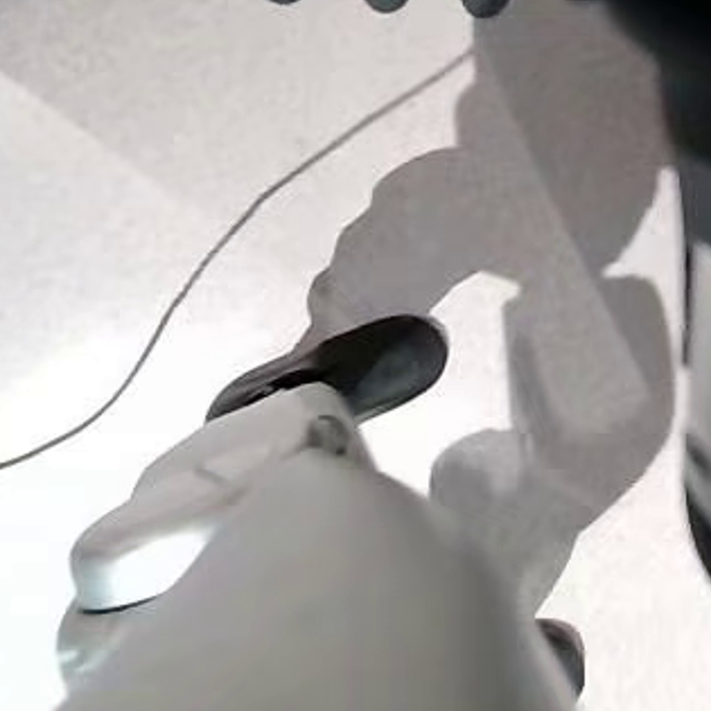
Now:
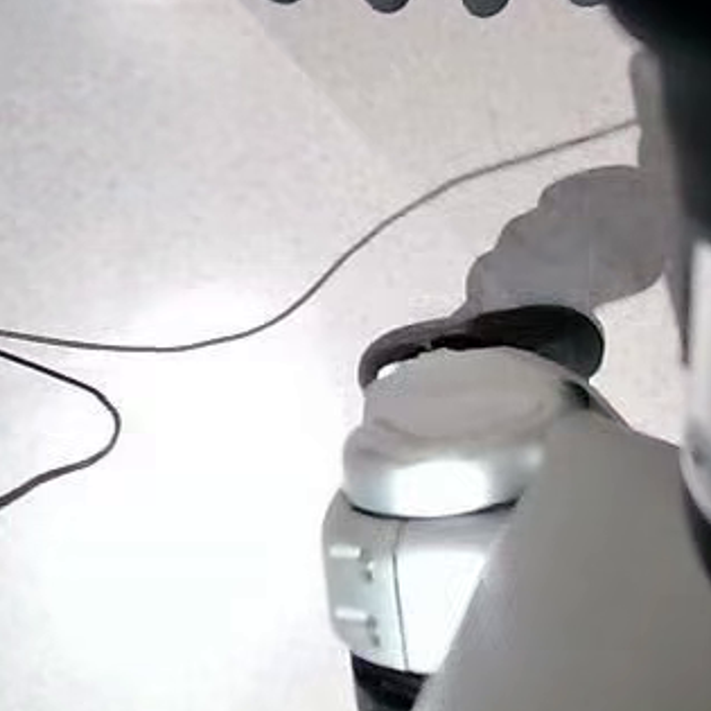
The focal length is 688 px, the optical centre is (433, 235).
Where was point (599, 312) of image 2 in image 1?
[440, 315]
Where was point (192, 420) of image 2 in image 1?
[40, 526]
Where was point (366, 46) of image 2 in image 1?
[155, 96]
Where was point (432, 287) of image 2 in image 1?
[268, 326]
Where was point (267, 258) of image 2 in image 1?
[88, 339]
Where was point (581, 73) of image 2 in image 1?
[377, 85]
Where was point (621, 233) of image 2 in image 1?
[447, 235]
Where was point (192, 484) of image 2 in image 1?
[54, 591]
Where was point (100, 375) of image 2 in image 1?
out of view
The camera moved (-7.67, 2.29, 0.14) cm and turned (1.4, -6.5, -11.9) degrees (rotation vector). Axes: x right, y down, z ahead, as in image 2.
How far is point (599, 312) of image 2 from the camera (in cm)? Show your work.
Same point in image 1: (440, 315)
Lens distortion: small
With the camera's turn undone = (440, 315) rotated by (-1.4, 6.5, 11.9) degrees = (499, 340)
Disparity in x = 499 − 599 = -100 px
Pixels from centre = 499 − 433 = 66 px
Depth = (focal length × move right − pixels from centre × move ahead) / disparity = (688 × (-7.67) − 66 × 0.14) / (-100) = (-5276.96 − 9.24) / (-100) = -5286.2 / (-100) = 52.9 cm
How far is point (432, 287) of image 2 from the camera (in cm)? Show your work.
Same point in image 1: (268, 326)
Lens distortion: small
With the camera's turn undone = (268, 326) rotated by (-1.4, 6.5, 11.9) degrees = (331, 314)
Disparity in x = 331 − 432 = -101 px
Pixels from centre = 331 − 433 = -102 px
Depth = (focal length × move right − pixels from centre × move ahead) / disparity = (688 × (-7.67) − (-102) × 0.14) / (-101) = (-5276.96 − (-14.28)) / (-101) = -5262.68 / (-101) = 52.1 cm
